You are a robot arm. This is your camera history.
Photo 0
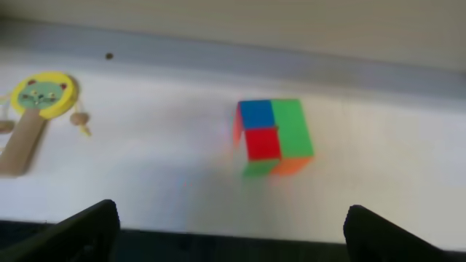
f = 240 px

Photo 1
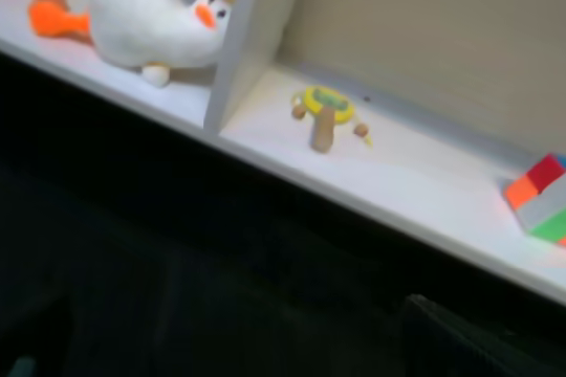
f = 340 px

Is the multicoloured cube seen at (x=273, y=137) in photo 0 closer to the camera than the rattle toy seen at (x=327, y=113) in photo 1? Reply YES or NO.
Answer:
YES
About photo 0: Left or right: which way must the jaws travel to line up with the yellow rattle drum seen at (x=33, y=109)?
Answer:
Left
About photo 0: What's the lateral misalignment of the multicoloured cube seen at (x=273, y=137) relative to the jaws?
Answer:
Right by 2.9 cm
